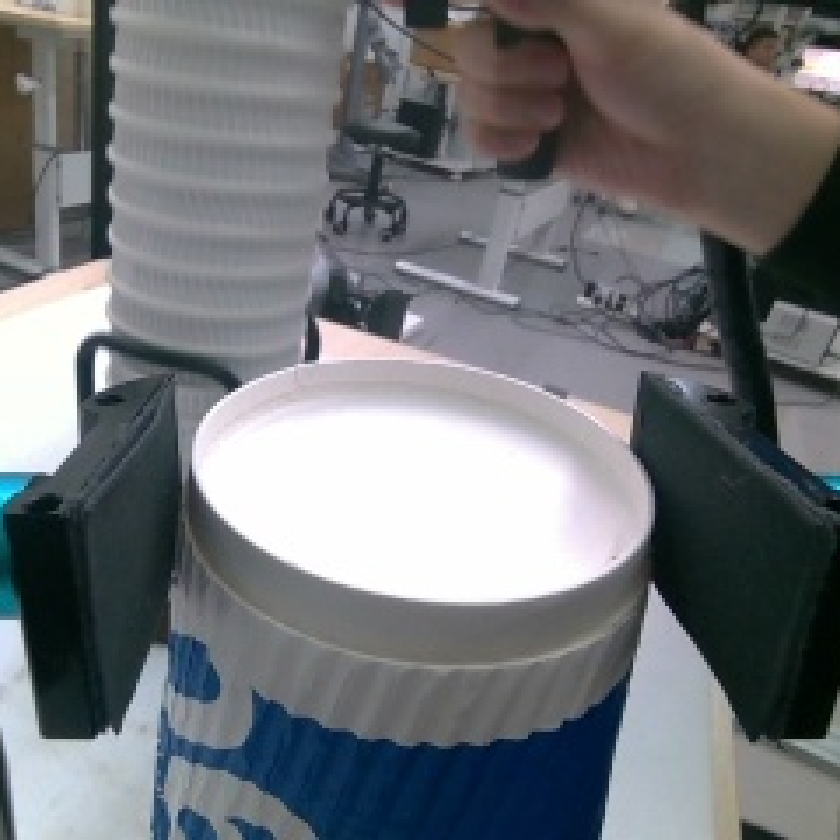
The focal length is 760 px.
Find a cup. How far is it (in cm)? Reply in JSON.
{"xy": [414, 582], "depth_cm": 7.8}
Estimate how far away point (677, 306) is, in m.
2.90
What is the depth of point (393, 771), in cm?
7.7
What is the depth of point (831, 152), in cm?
28.1
